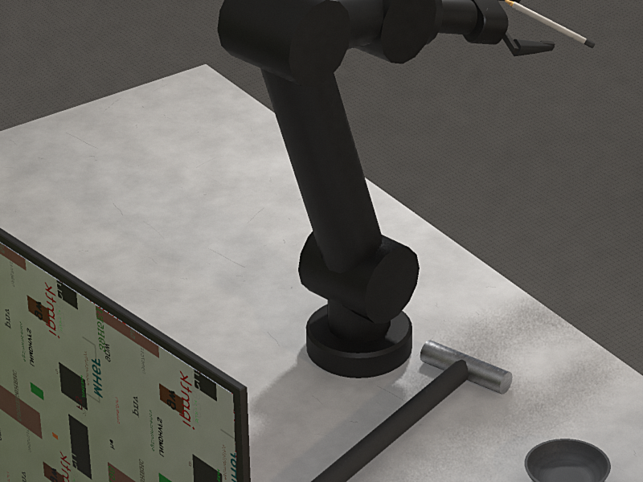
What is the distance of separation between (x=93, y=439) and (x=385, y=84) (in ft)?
10.314

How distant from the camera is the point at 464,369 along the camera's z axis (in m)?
2.727

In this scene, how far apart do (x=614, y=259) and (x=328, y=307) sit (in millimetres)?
2017

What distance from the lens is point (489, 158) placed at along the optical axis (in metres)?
5.043

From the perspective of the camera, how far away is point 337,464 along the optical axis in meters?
2.575

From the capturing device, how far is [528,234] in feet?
15.698

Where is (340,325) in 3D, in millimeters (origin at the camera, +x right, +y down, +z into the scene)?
(22, 97, 2750)

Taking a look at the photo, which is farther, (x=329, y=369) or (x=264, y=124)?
(x=264, y=124)

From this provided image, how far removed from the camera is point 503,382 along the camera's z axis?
8.901 feet

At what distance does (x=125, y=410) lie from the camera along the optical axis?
2180 mm

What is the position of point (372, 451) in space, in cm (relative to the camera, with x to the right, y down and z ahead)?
(5.6, 22.9, 260.5)

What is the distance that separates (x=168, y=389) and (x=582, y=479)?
64.3 centimetres

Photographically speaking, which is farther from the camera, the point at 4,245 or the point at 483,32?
the point at 483,32

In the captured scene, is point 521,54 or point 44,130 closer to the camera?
point 521,54

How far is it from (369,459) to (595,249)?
2200 millimetres

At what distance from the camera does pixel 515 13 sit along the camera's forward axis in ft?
18.417

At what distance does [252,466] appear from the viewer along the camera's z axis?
261.6 centimetres
